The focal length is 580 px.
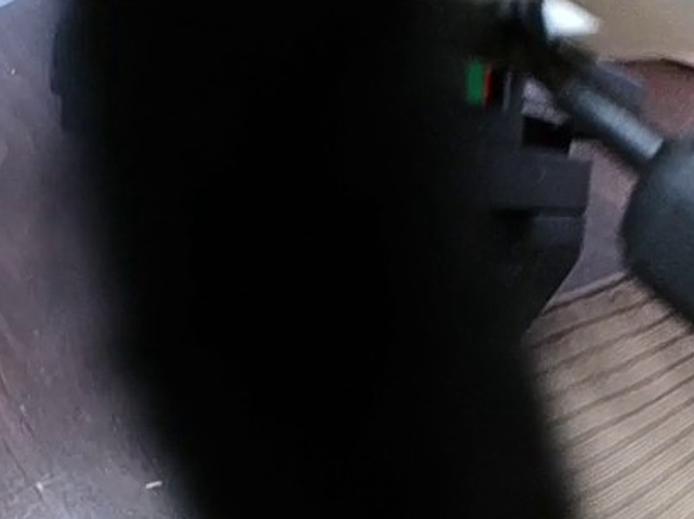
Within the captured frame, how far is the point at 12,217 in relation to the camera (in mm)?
210

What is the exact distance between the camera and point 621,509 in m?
0.116

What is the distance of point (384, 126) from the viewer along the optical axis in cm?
6.4

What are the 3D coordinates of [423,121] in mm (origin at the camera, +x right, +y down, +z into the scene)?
(9, -16, 67)

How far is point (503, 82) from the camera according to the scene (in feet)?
0.242

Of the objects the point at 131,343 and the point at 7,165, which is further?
the point at 7,165

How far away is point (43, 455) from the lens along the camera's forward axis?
138 millimetres

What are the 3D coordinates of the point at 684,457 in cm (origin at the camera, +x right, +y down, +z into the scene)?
(8.5, 4.8, 12.2)

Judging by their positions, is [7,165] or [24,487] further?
[7,165]

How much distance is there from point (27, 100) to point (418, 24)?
29.4 cm

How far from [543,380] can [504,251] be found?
0.071 metres

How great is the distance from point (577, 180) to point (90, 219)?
17.6 centimetres

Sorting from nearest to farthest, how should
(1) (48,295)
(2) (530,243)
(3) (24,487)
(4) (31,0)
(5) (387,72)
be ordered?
(5) (387,72) → (2) (530,243) → (3) (24,487) → (1) (48,295) → (4) (31,0)

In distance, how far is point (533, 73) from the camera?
68 millimetres

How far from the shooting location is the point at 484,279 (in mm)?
84

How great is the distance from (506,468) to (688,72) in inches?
8.76

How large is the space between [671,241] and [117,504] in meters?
0.135

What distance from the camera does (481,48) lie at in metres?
0.069

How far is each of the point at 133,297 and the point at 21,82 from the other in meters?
0.218

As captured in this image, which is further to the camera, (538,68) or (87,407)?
(87,407)

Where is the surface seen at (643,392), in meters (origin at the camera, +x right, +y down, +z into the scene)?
(0.078, 0.034, 0.135)

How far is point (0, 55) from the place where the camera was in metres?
0.343

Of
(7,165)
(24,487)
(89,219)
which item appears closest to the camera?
(24,487)
